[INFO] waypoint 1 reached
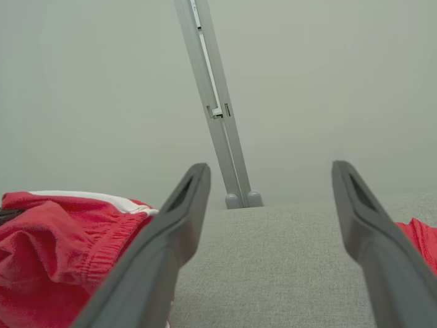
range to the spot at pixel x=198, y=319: 33.1 cm
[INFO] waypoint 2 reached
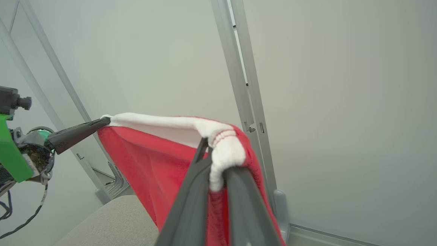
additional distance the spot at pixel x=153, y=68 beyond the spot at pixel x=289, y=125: 14.6 cm
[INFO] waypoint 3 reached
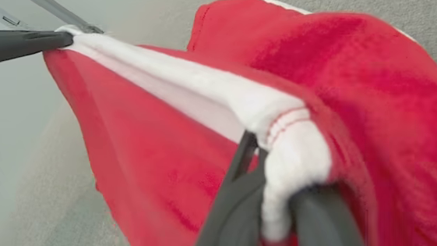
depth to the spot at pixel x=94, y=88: 25.9 cm
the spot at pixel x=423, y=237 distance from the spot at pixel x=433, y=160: 3.1 cm
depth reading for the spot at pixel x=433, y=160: 15.2 cm
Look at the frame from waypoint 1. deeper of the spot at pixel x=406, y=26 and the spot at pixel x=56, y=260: the spot at pixel x=406, y=26
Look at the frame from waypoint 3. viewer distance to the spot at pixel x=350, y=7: 25.5 cm
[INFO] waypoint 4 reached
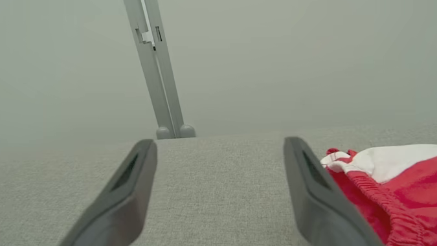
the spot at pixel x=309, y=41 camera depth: 72.6 cm
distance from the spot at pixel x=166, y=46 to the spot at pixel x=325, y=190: 73.3 cm
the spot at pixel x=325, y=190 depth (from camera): 8.6 cm
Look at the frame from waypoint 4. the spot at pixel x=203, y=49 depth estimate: 76.4 cm
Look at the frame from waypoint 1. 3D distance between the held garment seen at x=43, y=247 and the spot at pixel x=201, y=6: 67.6 cm
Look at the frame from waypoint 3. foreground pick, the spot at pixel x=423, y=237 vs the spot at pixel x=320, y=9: the spot at pixel x=423, y=237
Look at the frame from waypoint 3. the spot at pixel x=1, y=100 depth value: 100.8 cm
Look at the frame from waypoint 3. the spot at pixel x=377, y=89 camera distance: 18.0 cm
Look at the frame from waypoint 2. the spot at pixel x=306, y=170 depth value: 53.9 cm
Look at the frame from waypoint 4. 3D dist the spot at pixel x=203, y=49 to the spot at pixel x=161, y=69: 12.1 cm
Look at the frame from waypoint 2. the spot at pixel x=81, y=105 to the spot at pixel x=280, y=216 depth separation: 35.5 cm
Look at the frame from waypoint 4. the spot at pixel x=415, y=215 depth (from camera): 19.2 cm
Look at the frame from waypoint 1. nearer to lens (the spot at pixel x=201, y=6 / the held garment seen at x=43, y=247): the held garment seen at x=43, y=247
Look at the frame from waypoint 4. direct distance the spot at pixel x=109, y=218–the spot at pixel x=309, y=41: 71.8 cm
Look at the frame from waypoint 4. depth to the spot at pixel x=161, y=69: 79.9 cm
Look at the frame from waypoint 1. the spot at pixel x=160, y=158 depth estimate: 92.1 cm
